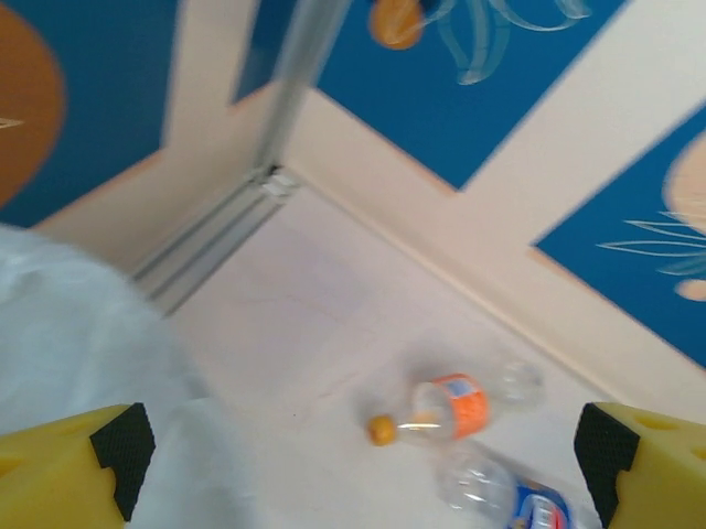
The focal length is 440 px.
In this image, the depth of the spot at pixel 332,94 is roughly 58.6 centimetres.
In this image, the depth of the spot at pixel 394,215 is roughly 66.7 centimetres.
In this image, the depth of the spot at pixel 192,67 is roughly 37.6 centimetres.
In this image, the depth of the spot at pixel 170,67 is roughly 34.9 centimetres.
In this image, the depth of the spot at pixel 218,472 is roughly 15.8 centimetres.
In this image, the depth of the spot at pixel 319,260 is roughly 59.3 centimetres.
